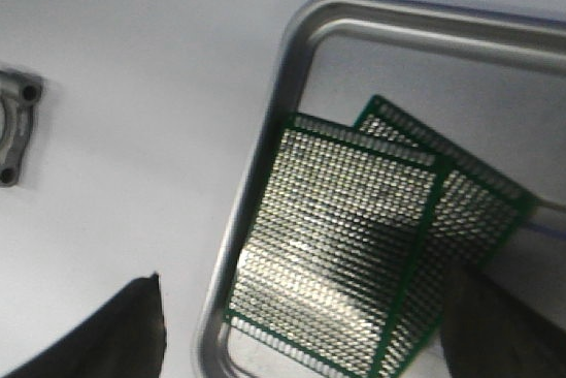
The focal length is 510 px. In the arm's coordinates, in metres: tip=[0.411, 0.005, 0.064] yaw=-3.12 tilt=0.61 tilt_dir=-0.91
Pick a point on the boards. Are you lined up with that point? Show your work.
Boards: pixel (306, 289)
Spot straight below the gripper: (369, 283)
Error right in the image ≈ -0.023 m
Error up in the image ≈ -0.004 m
Image right, in the arm's axes = (cos(yaw), sin(yaw)) = (cos(-3.12), sin(-3.12)) = (-1.000, -0.022)
Image up, in the arm's axes = (-sin(yaw), cos(yaw)) = (0.022, -1.000)
Move = error right × image right + error up × image up = -0.023 × (-1.000, -0.022) + (-0.004) × (0.022, -1.000) = (0.023, 0.005) m
Target = tip + move = (0.411, 0.005) + (0.023, 0.005) = (0.434, 0.010) m
Length of the move = √(0.023² + 0.005²) = 0.024 m
Lined up (within 0.02 m)? 0.024 ≥ 0.02, so no
